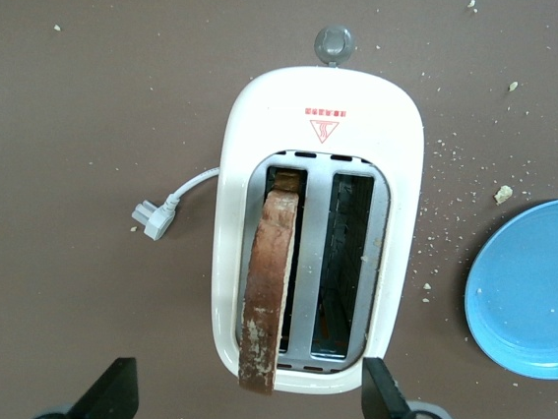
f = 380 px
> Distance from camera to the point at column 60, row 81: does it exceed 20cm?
Yes
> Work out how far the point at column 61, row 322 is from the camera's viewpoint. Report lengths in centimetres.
Approx. 44.3cm
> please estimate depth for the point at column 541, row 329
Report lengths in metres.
Approx. 0.416m
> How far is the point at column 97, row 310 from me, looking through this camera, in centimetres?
Approx. 43.8cm
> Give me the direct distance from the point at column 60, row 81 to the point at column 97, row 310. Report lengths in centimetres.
Approx. 25.4cm
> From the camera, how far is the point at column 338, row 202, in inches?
Approx. 10.1in
